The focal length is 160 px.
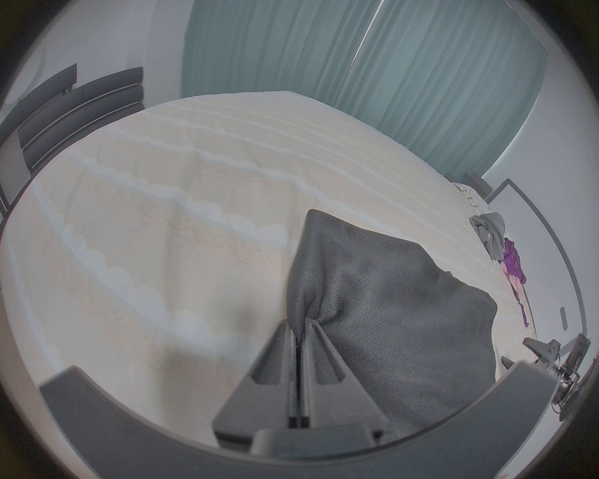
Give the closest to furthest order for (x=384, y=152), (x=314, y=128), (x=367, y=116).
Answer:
(x=314, y=128)
(x=384, y=152)
(x=367, y=116)

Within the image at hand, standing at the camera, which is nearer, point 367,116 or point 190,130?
point 190,130

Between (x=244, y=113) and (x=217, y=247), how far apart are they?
0.337m

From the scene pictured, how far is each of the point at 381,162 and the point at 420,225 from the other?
0.706 ft

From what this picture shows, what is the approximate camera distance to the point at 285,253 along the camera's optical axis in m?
0.114

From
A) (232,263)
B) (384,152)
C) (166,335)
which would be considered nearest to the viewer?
(166,335)

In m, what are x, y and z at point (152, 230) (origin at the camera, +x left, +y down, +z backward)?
(0.101, -0.007, -0.087)

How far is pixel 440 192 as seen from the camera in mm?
477

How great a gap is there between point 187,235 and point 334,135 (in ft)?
1.319

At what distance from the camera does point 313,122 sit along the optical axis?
383 millimetres

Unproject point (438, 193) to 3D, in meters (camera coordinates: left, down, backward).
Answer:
(-0.477, -0.159, -0.436)

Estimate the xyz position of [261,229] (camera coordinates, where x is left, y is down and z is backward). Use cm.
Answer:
(2.8, -0.8, -11.9)

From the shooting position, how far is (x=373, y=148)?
16.55 inches

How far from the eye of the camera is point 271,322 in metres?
0.084

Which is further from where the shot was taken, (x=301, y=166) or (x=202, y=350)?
(x=301, y=166)

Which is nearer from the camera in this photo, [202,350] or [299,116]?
[202,350]

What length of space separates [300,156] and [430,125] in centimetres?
158.7

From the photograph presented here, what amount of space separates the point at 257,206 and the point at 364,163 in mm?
264

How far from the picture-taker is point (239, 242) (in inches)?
4.18

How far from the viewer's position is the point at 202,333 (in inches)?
2.66

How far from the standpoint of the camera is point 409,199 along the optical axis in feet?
0.898

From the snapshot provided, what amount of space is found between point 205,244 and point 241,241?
24 mm

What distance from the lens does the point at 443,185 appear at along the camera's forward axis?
0.648 meters
